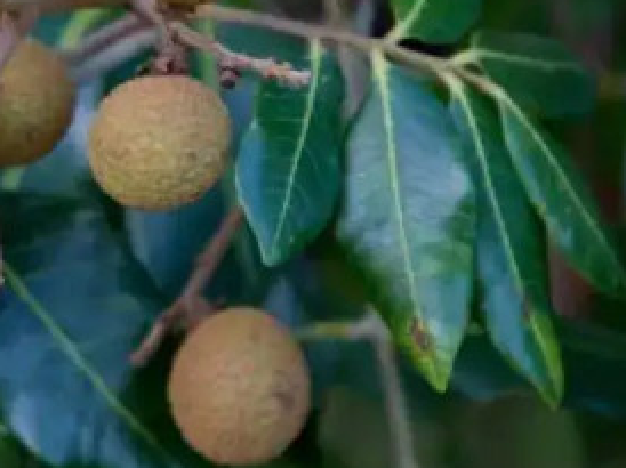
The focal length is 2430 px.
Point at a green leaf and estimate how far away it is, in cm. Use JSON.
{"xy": [410, 218], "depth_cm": 40.3}
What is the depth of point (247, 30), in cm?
43.5
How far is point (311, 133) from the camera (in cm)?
40.6
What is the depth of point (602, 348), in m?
0.49
